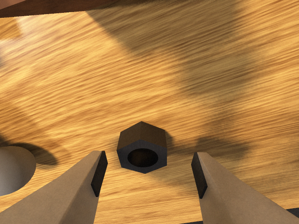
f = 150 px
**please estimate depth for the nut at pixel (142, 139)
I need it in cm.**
Looks like 10.4 cm.

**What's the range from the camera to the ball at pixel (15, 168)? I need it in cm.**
That's 11.5 cm.

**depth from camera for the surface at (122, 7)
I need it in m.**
Around 0.075 m.

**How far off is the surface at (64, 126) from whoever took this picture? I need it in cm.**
That's 12.3 cm.

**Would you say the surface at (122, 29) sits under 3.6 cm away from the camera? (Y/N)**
N

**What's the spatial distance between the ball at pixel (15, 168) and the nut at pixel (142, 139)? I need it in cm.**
They're about 10.5 cm apart.

